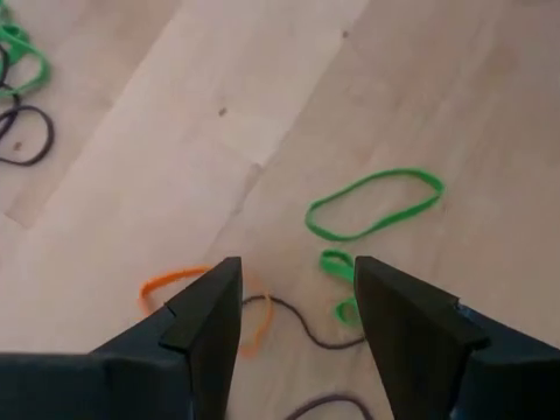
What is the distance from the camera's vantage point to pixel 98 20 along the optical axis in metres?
0.22

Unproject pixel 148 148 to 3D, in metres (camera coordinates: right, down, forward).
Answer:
(-0.074, -0.034, 0.210)

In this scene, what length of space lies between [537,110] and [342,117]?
113mm

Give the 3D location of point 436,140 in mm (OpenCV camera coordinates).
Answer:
(89, -39, 218)

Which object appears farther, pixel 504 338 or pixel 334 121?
pixel 334 121

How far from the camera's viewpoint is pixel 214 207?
0.21m

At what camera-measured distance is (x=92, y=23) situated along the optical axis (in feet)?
0.71

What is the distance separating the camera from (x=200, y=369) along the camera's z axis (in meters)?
0.06

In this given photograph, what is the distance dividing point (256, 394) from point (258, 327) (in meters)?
0.04

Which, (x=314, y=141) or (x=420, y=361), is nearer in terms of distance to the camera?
(x=420, y=361)

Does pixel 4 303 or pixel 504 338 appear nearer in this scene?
pixel 504 338

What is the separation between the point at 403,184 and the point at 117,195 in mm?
159

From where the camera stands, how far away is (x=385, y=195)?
21.3cm

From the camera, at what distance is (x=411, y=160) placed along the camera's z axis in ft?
0.71

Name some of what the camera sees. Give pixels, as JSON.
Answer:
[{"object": "orange band", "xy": [167, 279]}]

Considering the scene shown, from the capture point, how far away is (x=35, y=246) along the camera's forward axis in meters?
0.20

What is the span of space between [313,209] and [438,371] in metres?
0.15

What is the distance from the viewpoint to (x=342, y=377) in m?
0.20
